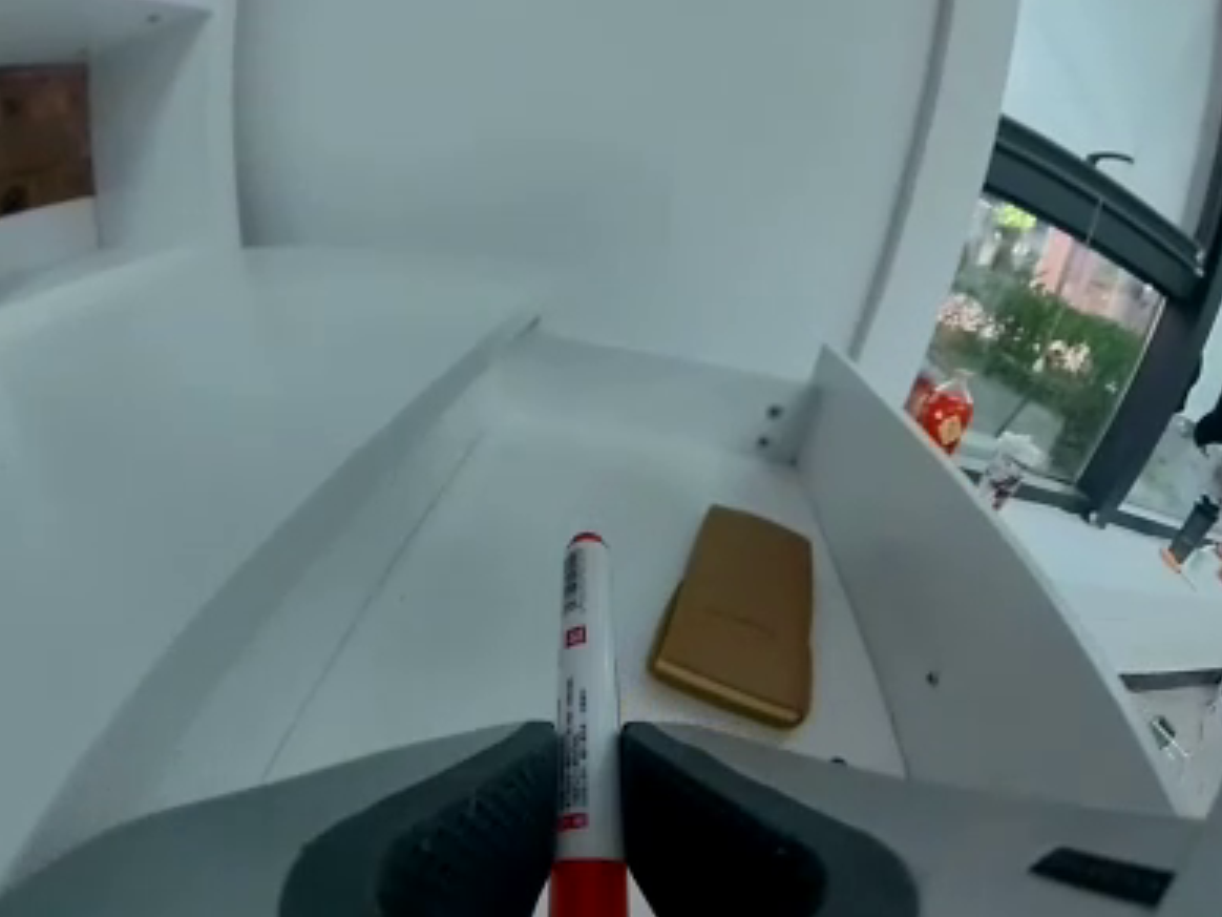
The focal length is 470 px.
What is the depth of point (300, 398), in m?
0.151
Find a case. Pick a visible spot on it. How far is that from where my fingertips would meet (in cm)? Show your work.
Where the fingertips would meet: pixel (614, 708), depth ≈ 11.0 cm
Case: pixel (738, 616), depth ≈ 23.8 cm
Ahead = object depth − fingertip depth = 23.8 − 11.0 = 12.8 cm
Right of the fingertips ≈ 7.4 cm
Down from the fingertips ≈ 1.3 cm
Distance = √(ahead² + right² + down²) = √(12.8² + 7.4² + 1.3²) = 14.8 cm
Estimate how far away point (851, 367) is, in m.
0.337
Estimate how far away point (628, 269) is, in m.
0.539
